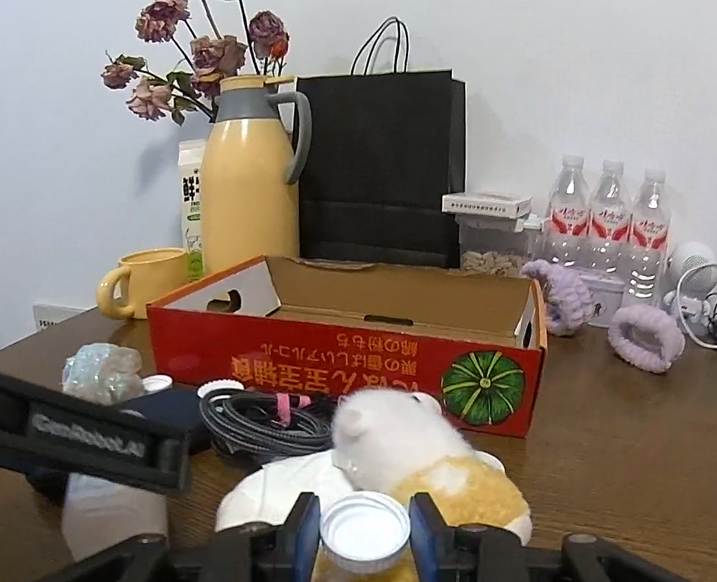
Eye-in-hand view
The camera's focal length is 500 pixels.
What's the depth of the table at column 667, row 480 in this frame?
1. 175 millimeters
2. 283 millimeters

2

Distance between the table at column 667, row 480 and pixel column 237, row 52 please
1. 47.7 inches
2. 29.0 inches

2

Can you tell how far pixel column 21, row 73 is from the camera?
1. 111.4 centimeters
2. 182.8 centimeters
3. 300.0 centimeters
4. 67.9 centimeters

1

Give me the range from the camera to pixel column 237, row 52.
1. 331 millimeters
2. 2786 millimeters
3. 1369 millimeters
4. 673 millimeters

4

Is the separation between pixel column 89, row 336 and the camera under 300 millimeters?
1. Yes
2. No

2

